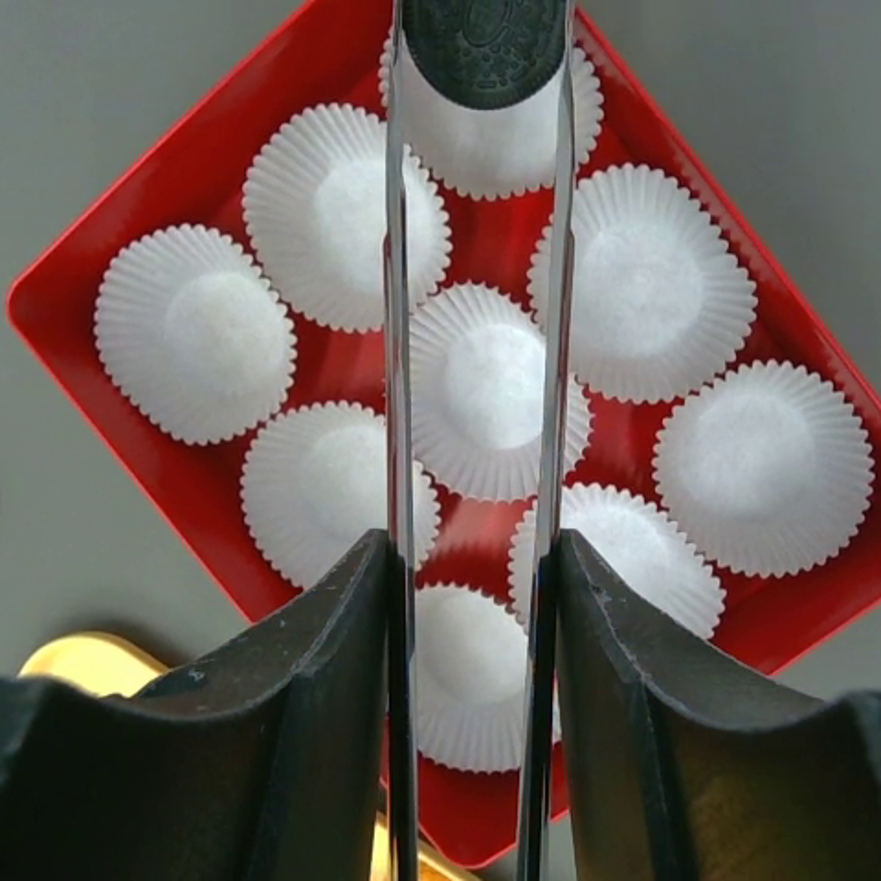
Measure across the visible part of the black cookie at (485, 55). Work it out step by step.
Actual span ≈ 2.8 cm
Opposite edges: (412, 55), (562, 55)
Span in the image = 562 - 412 = 150 px
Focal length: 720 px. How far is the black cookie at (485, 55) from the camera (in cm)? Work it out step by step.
Depth = focal length × actual span / span in the image = 720 × 2.8 / 150 = 13.4 cm
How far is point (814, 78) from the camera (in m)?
0.251
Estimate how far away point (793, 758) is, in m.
0.040
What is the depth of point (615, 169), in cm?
23.4
